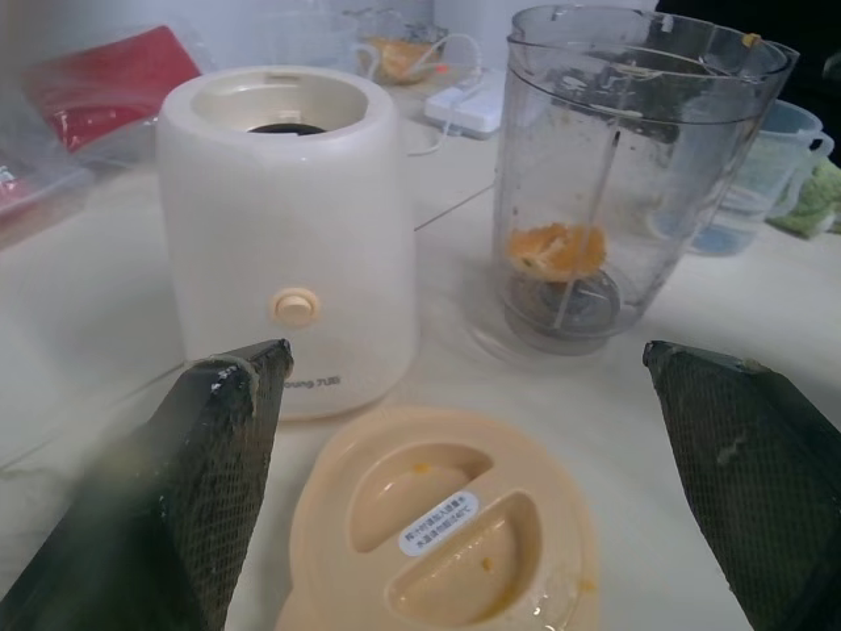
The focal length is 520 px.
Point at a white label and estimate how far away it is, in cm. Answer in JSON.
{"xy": [460, 506], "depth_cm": 21.6}
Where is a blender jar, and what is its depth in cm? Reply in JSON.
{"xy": [635, 108], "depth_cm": 20.9}
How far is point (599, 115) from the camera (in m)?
0.216
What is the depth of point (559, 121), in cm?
22.8
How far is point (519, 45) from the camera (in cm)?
22.2
